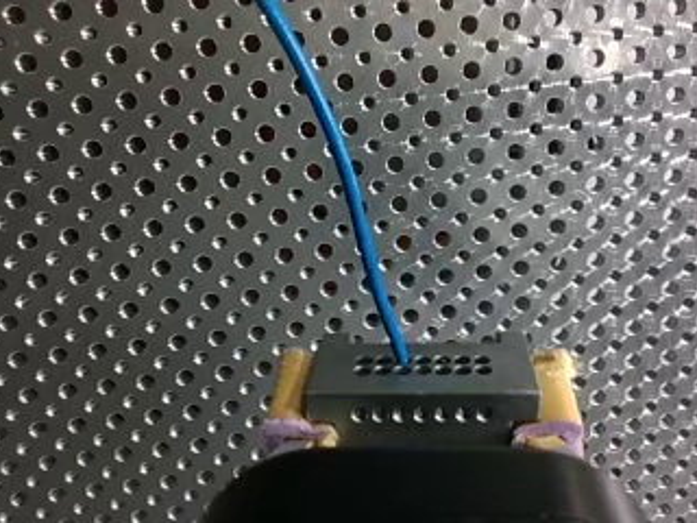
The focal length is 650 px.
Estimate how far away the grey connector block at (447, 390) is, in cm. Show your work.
True span ≈ 3.5 cm
Edges: (307, 392), (536, 389)
Apparent span = √((536 − 307)² + (392 − 389)²) = 229 px
Distance = focal length × true span / apparent span = 650 × 3.5 / 229 = 9.9 cm
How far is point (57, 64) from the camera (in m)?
0.29
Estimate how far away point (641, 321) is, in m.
0.34
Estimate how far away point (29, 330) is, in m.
0.32
